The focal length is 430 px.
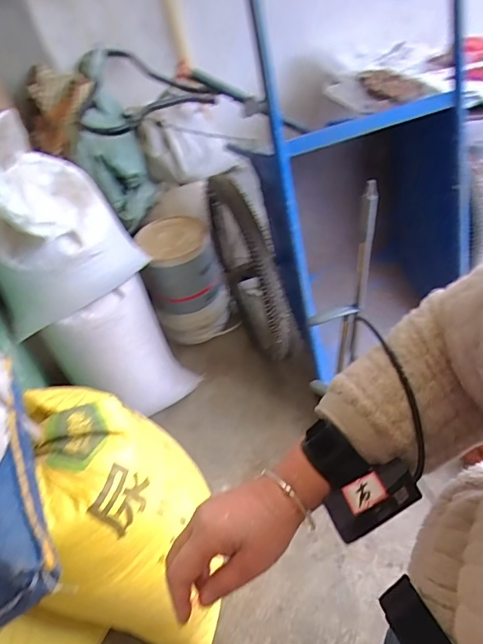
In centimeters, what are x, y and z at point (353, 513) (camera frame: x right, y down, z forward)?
(8.1, 13.9, 31.0)

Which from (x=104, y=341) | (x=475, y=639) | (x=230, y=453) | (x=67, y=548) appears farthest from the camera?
(x=230, y=453)

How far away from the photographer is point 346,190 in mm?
1363

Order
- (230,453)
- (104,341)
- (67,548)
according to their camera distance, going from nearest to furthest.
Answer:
1. (67,548)
2. (104,341)
3. (230,453)

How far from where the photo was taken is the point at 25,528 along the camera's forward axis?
1.950ft

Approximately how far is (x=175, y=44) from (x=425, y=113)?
1.262 m

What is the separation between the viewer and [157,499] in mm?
886

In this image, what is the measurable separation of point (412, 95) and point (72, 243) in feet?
4.785

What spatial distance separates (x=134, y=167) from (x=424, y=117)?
1031mm

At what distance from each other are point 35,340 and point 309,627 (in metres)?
1.085

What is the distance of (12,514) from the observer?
60.2 cm

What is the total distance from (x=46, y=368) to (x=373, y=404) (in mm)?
1218

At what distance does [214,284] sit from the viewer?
5.577ft

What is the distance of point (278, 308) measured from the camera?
125.4cm

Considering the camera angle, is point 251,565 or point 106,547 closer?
point 251,565

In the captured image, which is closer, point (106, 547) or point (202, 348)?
point (106, 547)

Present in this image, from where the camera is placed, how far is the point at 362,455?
0.341m

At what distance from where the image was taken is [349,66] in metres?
1.811

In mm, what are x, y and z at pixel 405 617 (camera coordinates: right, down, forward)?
(121, 219, 317)

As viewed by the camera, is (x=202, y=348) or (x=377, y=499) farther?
(x=202, y=348)

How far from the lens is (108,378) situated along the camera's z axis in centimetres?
134.5

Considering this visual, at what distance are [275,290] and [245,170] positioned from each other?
705 millimetres

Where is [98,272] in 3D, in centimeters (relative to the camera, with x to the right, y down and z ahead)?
(-38.5, -13.2, 115.1)
